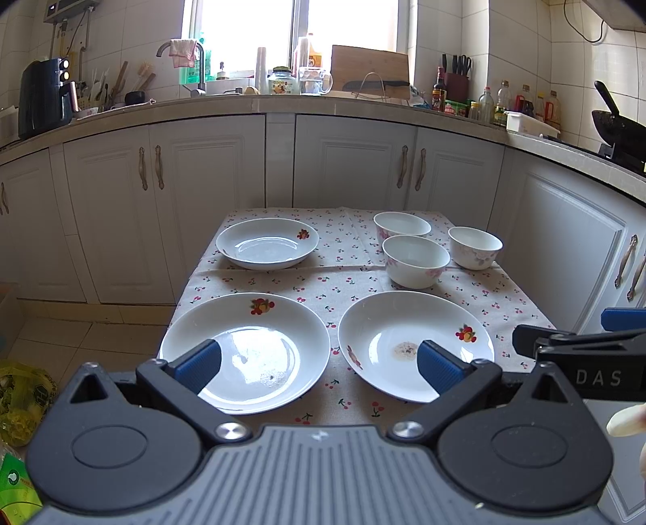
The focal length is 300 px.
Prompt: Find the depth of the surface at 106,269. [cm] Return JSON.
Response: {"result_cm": 95.6}

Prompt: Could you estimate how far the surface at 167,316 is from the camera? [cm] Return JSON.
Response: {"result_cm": 109.1}

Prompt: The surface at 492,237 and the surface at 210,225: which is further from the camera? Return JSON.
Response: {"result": "surface at 210,225"}

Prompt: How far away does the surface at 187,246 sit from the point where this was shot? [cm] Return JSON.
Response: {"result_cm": 96.2}

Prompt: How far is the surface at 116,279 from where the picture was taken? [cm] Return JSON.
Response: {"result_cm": 98.5}

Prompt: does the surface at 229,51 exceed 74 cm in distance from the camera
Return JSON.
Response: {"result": true}

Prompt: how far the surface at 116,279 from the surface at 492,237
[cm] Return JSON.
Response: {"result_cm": 123.2}

